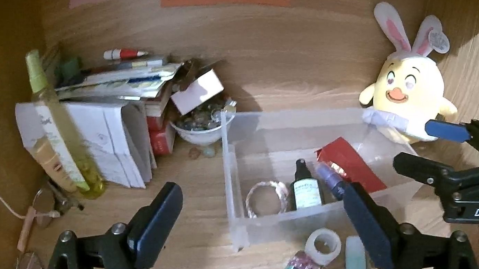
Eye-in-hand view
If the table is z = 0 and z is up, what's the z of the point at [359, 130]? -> 1.2 inches
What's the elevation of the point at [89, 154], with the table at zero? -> 2.4 inches
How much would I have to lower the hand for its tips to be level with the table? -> 5.2 inches
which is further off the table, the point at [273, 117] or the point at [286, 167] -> The point at [273, 117]
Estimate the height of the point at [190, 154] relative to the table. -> 0.0 inches
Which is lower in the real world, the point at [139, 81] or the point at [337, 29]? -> The point at [139, 81]
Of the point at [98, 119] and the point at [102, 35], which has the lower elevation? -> The point at [98, 119]
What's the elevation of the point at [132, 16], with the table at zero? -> 8.2 inches
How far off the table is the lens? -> 9.3 inches
